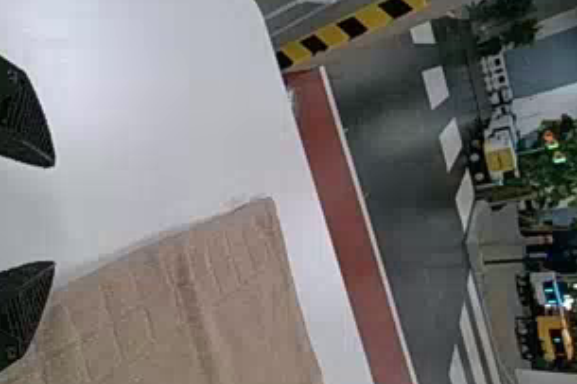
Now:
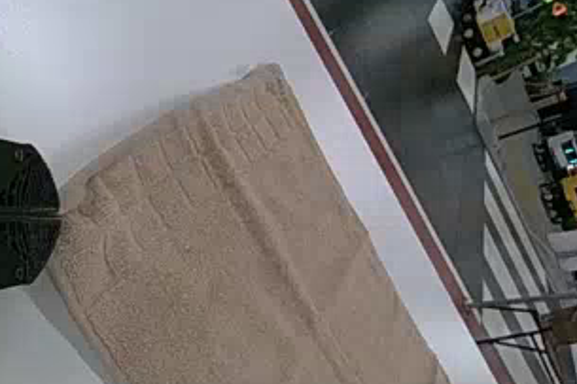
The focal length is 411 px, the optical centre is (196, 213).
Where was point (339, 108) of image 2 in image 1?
[323, 242]
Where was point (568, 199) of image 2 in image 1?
[541, 338]
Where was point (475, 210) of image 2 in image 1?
[449, 330]
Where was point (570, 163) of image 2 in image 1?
[548, 302]
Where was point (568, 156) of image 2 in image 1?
[547, 295]
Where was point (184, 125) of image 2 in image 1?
[163, 258]
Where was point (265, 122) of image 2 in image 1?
[246, 255]
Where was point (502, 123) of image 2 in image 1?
[491, 249]
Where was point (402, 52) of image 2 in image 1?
[409, 161]
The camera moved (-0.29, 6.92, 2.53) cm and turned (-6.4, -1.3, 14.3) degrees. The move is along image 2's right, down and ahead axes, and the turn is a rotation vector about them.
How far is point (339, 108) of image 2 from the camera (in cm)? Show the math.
In image 1: (323, 242)
Lens distortion: small
With the camera's turn undone = (323, 242) rotated by (6.4, 1.3, -14.3) degrees = (331, 163)
Parallax in y = 163 - 108 = 55 px
Pixels from centre = 163 - 213 = -50 px
Depth = (focal length * move down - pixels from centre * move ahead) / parallax = (411 * 6.92 - (-50) * 2.53) / 55 = (2844.12 - (-126.5)) / 55 = 2970.62 / 55 = 54.0 cm
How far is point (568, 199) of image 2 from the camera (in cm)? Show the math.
In image 1: (541, 338)
Lens distortion: small
With the camera's turn undone = (541, 338) rotated by (6.4, 1.3, -14.3) degrees = (566, 202)
Parallax in y = 202 - 199 = 3 px, too small to triangulate
Depth by eye: about 713.5 cm
